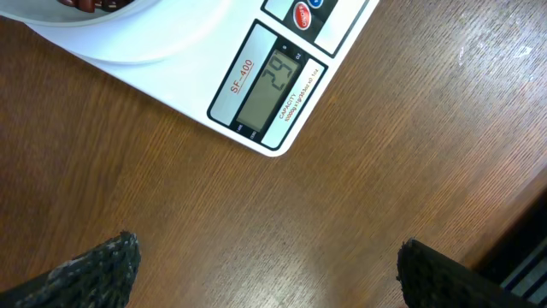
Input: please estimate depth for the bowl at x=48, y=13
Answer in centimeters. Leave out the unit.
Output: 11.7
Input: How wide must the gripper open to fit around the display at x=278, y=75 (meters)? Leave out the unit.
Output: 0.018
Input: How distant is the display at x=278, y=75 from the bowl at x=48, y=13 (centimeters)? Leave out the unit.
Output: 11.8
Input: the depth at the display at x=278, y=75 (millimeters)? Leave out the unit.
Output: 180
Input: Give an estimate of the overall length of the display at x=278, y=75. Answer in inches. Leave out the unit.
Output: 2.0
